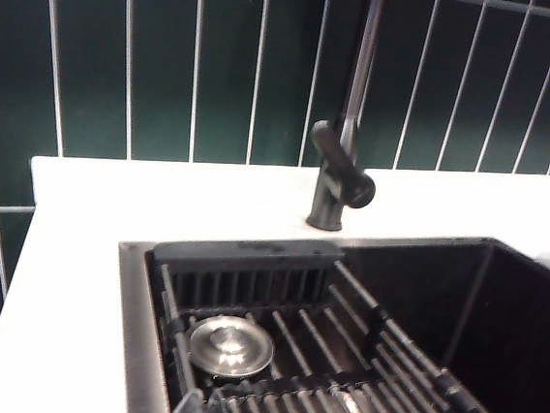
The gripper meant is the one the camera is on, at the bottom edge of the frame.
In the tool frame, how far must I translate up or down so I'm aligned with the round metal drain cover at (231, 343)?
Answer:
8.2 inches down
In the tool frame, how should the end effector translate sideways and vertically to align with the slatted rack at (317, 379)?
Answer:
2.7 inches right, then 9.1 inches down
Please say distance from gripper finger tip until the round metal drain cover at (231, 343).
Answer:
about 12.6 inches
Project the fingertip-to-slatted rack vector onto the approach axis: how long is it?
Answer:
about 8.8 inches
